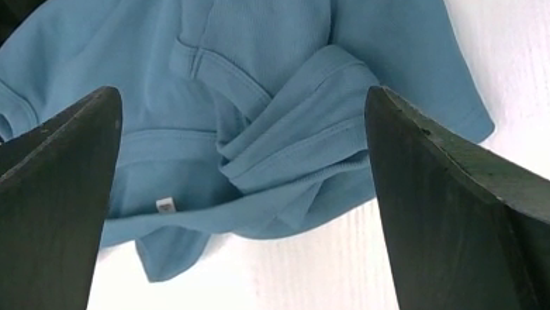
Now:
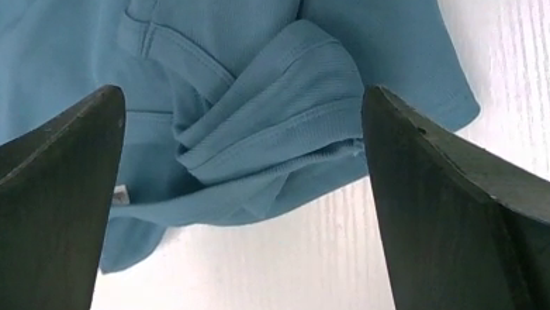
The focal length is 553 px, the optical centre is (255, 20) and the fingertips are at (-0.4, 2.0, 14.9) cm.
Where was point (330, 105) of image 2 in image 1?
[357, 119]
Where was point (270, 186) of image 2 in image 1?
[304, 195]
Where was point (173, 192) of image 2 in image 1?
[215, 200]
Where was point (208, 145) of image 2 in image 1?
[248, 156]
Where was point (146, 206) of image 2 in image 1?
[190, 214]
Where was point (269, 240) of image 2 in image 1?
[303, 252]
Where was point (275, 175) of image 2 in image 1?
[308, 183]
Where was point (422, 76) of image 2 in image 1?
[440, 95]
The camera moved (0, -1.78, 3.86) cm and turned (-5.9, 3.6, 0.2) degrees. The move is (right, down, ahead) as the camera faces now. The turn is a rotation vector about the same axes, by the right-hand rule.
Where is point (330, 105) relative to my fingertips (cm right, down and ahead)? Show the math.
Match in image 1: (357, 119)
Lens distortion: small
With the camera's turn undone = (357, 119) rotated by (5.9, -3.6, -0.2) degrees = (321, 60)
Shift in y = 60 − 105 = -45 px
Pixels from centre = 60 − 20 = 40 px
Depth = (focal length × move down − pixels from centre × move ahead) ÷ shift = (553 × (-1.78) − 40 × 3.86) ÷ (-45) = (-984.34 − 154.4) ÷ (-45) = -1138.74 ÷ (-45) = 25.3 cm
Right of the camera = (x − centre x) × depth ÷ focal length = (330 − 255) × 25.3 ÷ 553 = 3.4 cm
Down from the camera = (y − centre y) × depth ÷ focal length = (105 − 20) × 25.3 ÷ 553 = 3.9 cm
From the fingertips = (right, down, depth) − fingertips = (3.4, 3.9, 25.3) − (-0.4, 2.0, 14.9) = (3.8, 1.9, 10.4) cm
Would the fingertips close on that exact spot? no
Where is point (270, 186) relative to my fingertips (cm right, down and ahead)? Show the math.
Match in image 1: (304, 195)
Lens distortion: small
With the camera's turn undone = (304, 195) rotated by (5.9, -3.6, -0.2) degrees = (269, 133)
Shift in y = 133 − 186 = -53 px
Pixels from centre = 133 − 20 = 113 px
Depth = (focal length × move down − pixels from centre × move ahead) ÷ shift = (553 × (-1.78) − 113 × 3.86) ÷ (-53) = (-984.34 − 436.18) ÷ (-53) = -1420.52 ÷ (-53) = 26.8 cm
Right of the camera = (x − centre x) × depth ÷ focal length = (270 − 255) × 26.8 ÷ 553 = 0.7 cm
Down from the camera = (y − centre y) × depth ÷ focal length = (186 − 20) × 26.8 ÷ 553 = 8.0 cm
From the fingertips = (right, down, depth) − fingertips = (0.7, 8.0, 26.8) − (-0.4, 2.0, 14.9) = (1.1, 6.0, 11.9) cm
Would the fingertips close on that exact spot? no
